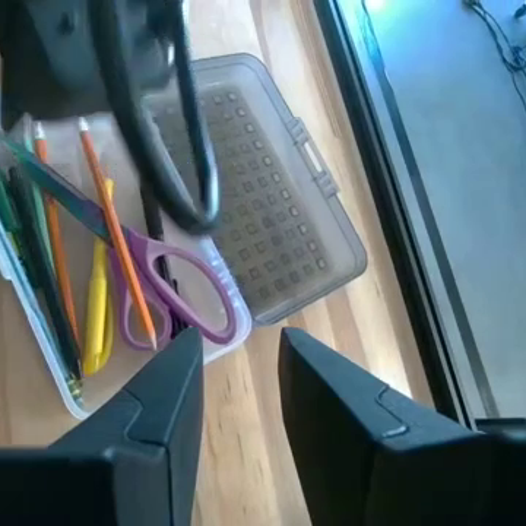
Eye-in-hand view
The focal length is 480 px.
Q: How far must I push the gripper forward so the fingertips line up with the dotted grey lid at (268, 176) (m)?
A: 0.321
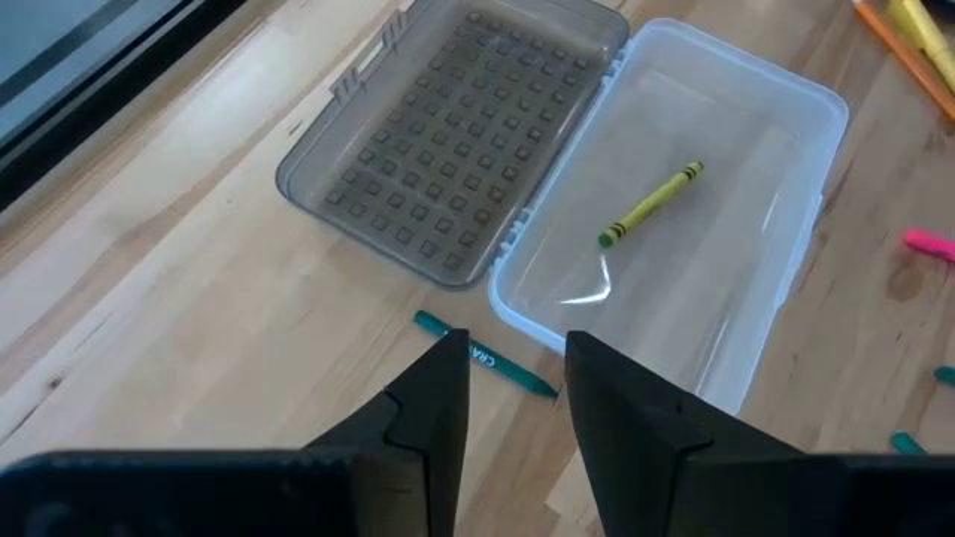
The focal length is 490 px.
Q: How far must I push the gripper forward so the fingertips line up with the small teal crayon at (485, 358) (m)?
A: 0.135
